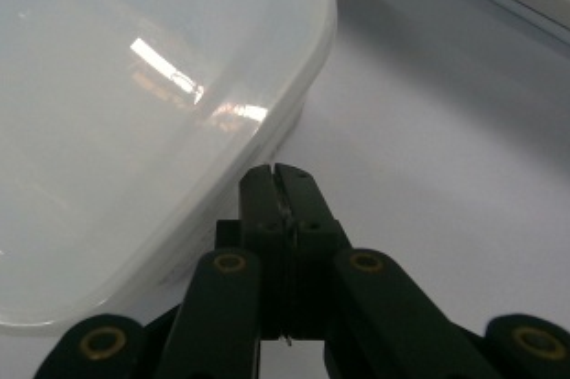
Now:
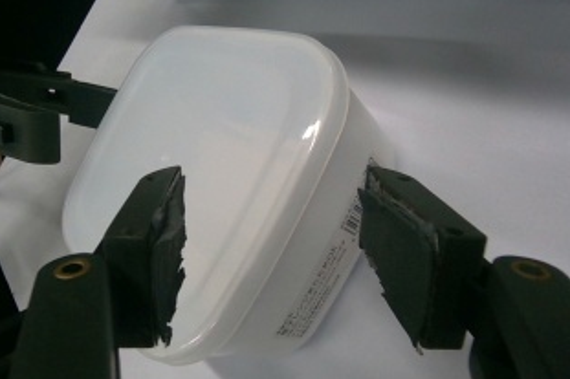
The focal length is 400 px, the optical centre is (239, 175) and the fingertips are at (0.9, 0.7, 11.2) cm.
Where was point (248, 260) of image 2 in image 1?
[162, 225]
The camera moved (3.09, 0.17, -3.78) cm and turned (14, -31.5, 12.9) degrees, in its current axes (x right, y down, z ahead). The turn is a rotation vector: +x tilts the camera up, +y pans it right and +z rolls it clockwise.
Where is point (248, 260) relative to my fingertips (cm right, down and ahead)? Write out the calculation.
Same point in image 1: (162, 225)
Lens distortion: small
Without the rotation = (162, 225) rotated by (-14, 31.5, -12.9) degrees = (419, 329)
Shift in x = 419 - 248 = 171 px
Pixels from centre = 419 - 239 = 180 px
Depth = (focal length × move right - pixels from centre × move ahead) / shift = (400 × 3.09 - 180 × (-3.78)) / 171 = (1236 - (-680.4)) / 171 = 1916.4 / 171 = 11.2 cm
Right of the camera = (x - centre x) × depth / focal length = (248 - 239) × 11.2 / 400 = 0.3 cm
Down from the camera = (y - centre y) × depth / focal length = (260 - 175) × 11.2 / 400 = 2.4 cm
From the fingertips = (right, down, depth) - fingertips = (0.3, 2.4, 11.2) - (0.9, 0.7, 11.2) = (-0.6, 1.7, 0.0) cm
Is that point where the fingertips would close? maybe
